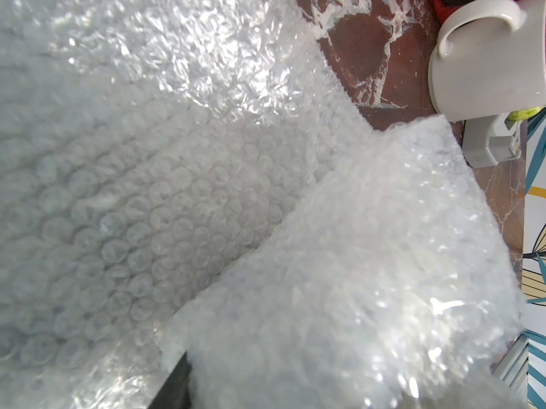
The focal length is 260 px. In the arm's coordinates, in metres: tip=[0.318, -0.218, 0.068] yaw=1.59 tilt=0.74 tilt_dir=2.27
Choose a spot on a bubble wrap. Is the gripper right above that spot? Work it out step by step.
Bubble wrap: at (118, 120)
Spot straight below the gripper: (203, 308)
Error right in the picture ≈ -0.038 m
Error up in the picture ≈ 0.084 m
Picture right, in the arm's axes = (cos(yaw), sin(yaw)) = (cos(1.59), sin(1.59)) = (-0.019, 1.000)
Picture up, in the arm's axes = (-sin(yaw), cos(yaw)) = (-1.000, -0.019)
Move = error right · picture right + error up · picture up = -0.038 · (-0.019, 1.000) + 0.084 · (-1.000, -0.019) = (-0.083, -0.040) m
Target = tip + move = (0.318, -0.218) + (-0.083, -0.040) = (0.235, -0.258) m
Distance to move = √((-0.083)² + (-0.040)²) = 0.092 m
Lined up (within 0.02 m)? 0.092 ≥ 0.02, so no
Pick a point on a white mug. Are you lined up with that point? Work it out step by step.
White mug: at (496, 66)
Spot straight below the gripper: (203, 308)
Error right in the picture ≈ 0.237 m
Error up in the picture ≈ 0.156 m
Picture right, in the arm's axes = (cos(yaw), sin(yaw)) = (cos(1.59), sin(1.59)) = (-0.019, 1.000)
Picture up, in the arm's axes = (-sin(yaw), cos(yaw)) = (-1.000, -0.019)
Move = error right · picture right + error up · picture up = 0.237 · (-0.019, 1.000) + 0.156 · (-1.000, -0.019) = (-0.161, 0.234) m
Target = tip + move = (0.318, -0.218) + (-0.161, 0.234) = (0.157, 0.016) m
Distance to move = √((-0.161)² + 0.234²) = 0.284 m
Lined up (within 0.02 m)? 0.284 ≥ 0.02, so no
